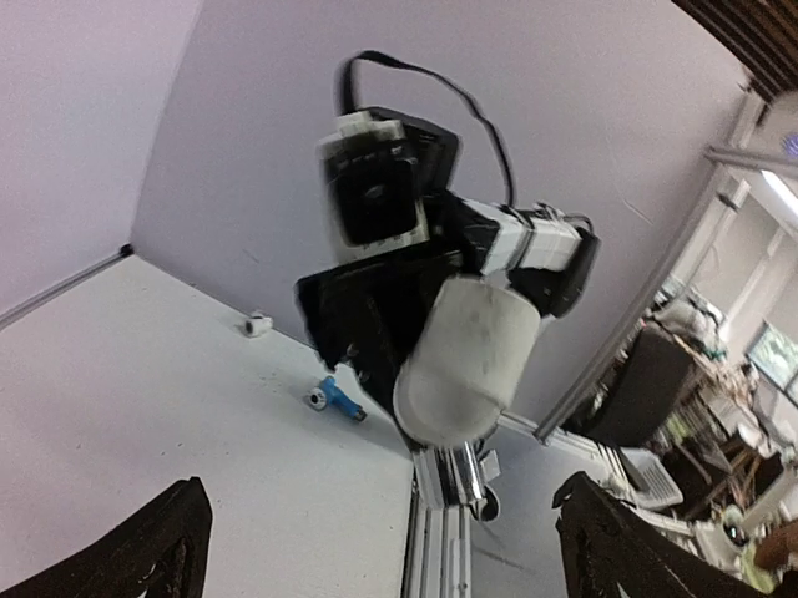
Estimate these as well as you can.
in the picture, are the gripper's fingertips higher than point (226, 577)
yes
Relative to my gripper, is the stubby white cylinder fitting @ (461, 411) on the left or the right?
right
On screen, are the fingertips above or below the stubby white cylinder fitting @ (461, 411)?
below
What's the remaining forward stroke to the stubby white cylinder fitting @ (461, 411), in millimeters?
52
